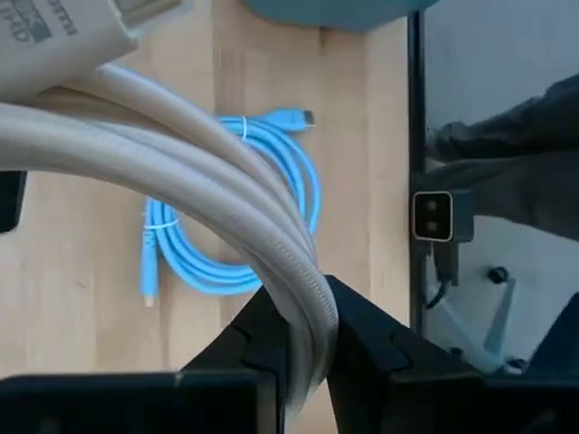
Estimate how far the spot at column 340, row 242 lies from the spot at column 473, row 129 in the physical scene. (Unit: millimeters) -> ~1067 millimeters
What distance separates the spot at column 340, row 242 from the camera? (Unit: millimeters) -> ~353 millimeters
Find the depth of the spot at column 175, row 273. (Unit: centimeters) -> ~29.8 centimeters
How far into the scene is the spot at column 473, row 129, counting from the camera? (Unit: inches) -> ~48.8 inches
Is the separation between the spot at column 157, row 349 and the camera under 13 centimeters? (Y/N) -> N
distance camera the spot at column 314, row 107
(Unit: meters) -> ~0.341 meters
